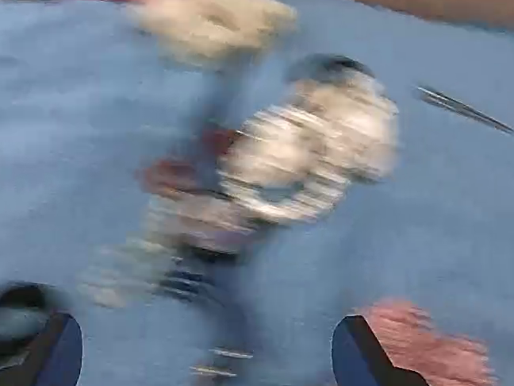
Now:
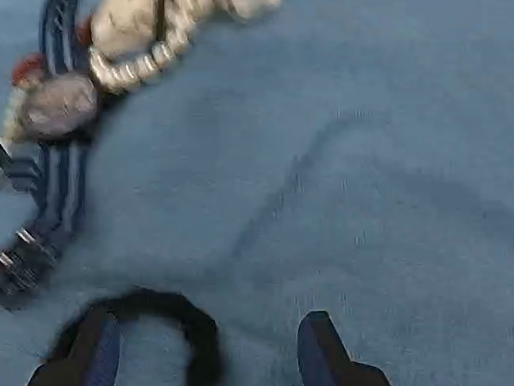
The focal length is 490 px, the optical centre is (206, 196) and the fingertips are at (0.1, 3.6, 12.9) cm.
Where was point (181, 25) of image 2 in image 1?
[337, 181]
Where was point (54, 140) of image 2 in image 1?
[204, 253]
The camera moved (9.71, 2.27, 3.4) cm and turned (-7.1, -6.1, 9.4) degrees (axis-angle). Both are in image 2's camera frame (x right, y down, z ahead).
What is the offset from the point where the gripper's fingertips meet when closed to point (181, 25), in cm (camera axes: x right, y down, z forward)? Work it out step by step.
Same point in image 1: (337, 181)
Lens distortion: small
Without the rotation = (337, 181) rotated by (7.1, 6.1, -9.4) degrees = (387, 91)
Parallax in x = 387 - 181 = 206 px
Pixels from centre = 387 - 206 = 181 px
Depth = (focal length * move right - pixels from centre * move ahead) / parallax = (490 * 9.71 - 181 * 3.4) / 206 = (4757.9 - 615.4) / 206 = 4142.5 / 206 = 20.1 cm
Right of the camera: about -1.1 cm
Down from the camera: about -7.3 cm
Offset = (right, down, depth) - fingertips = (-1.1, -7.3, 20.1) - (0.1, 3.6, 12.9) = (-1.2, -10.9, 7.2) cm
If I closed now, would that point be between the fingertips? no
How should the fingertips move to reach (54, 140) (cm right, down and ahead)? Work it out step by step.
Same point in image 1: (204, 253)
Lens distortion: small
Without the rotation = (204, 253) rotated by (7.1, 6.1, -9.4) degrees = (260, 188)
Parallax in x = 260 - 54 = 206 px
Pixels from centre = 260 - 206 = 54 px
Depth = (focal length * move right - pixels from centre * move ahead) / parallax = (490 * 9.71 - 54 * 3.4) / 206 = (4757.9 - 183.6) / 206 = 4574.3 / 206 = 22.2 cm
Right of the camera: about -7.2 cm
Down from the camera: about -2.6 cm
Offset = (right, down, depth) - fingertips = (-7.2, -2.6, 22.2) - (0.1, 3.6, 12.9) = (-7.3, -6.2, 9.3) cm
If I closed now, would that point be between the fingertips? no
